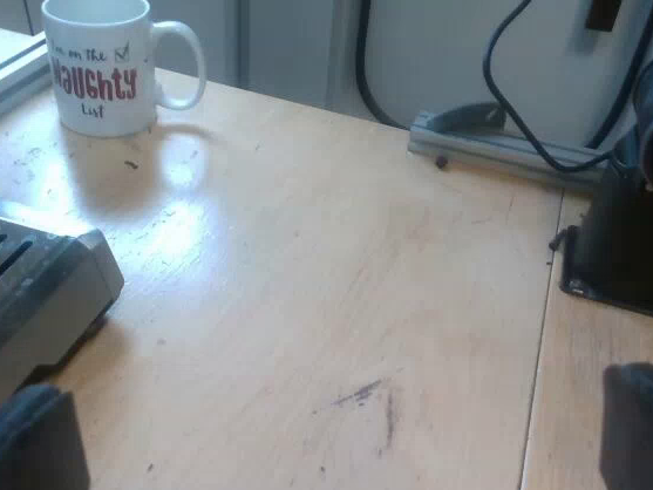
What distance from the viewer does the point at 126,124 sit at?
1.935 ft

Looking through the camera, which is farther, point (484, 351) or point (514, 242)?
point (514, 242)

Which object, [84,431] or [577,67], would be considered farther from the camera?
[577,67]

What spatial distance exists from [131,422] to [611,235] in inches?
12.27

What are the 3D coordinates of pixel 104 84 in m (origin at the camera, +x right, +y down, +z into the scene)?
(-0.174, -0.125, 0.562)

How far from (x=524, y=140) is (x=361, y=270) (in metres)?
0.21

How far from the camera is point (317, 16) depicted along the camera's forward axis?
1.23 meters

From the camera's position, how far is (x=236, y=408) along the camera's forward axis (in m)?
0.38

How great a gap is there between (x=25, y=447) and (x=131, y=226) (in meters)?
0.41

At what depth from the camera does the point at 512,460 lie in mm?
373

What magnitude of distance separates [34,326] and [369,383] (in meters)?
0.18

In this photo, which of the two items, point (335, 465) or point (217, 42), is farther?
point (217, 42)

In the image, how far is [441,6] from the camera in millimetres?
1261

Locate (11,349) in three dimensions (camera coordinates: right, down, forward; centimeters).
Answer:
(-15.1, 5.0, 34.0)

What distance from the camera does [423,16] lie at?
127.9cm

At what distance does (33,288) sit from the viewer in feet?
1.18

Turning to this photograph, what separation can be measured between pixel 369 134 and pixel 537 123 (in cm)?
83.1

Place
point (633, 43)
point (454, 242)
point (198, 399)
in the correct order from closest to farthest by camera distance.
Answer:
point (198, 399) < point (454, 242) < point (633, 43)

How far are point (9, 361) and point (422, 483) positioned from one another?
0.689 feet

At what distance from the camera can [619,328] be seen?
0.46 metres

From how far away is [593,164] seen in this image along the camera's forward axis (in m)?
0.58

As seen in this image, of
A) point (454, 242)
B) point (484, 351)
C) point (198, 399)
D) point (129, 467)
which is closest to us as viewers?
point (129, 467)

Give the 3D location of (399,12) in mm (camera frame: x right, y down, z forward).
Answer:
(129, -415, 1286)
